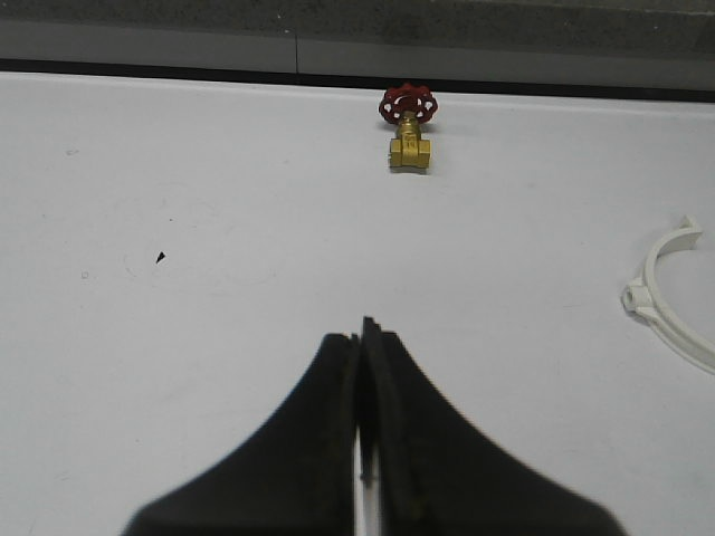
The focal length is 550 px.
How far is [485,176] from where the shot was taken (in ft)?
1.541

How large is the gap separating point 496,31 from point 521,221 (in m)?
0.186

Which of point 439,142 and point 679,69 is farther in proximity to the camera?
point 679,69

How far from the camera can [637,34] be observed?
19.33 inches

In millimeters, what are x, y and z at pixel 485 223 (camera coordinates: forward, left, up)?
(434, -101, 15)

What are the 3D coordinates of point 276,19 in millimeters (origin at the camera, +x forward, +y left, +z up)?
(496, 74, 202)

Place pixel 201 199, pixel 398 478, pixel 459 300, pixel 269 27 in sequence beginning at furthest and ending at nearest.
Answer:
1. pixel 269 27
2. pixel 201 199
3. pixel 459 300
4. pixel 398 478

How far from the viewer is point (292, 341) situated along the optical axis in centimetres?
35.9

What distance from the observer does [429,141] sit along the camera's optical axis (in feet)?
1.514

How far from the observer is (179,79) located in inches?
21.49

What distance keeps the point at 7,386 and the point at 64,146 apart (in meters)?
0.223

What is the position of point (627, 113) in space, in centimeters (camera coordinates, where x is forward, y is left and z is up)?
(53.3, -25.9, 12.5)

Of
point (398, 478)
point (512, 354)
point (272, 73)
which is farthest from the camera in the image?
point (272, 73)

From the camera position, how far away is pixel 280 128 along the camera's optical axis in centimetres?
50.1

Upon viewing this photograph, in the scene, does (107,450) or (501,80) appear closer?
(107,450)

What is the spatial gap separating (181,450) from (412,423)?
0.882 feet

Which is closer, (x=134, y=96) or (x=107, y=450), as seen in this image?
(x=107, y=450)

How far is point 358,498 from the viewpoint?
25.2 centimetres

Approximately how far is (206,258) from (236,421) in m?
0.127

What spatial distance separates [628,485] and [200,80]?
489 millimetres

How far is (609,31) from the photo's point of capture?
0.490 meters

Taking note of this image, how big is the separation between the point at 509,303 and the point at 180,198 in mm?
266

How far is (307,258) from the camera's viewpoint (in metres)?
0.404
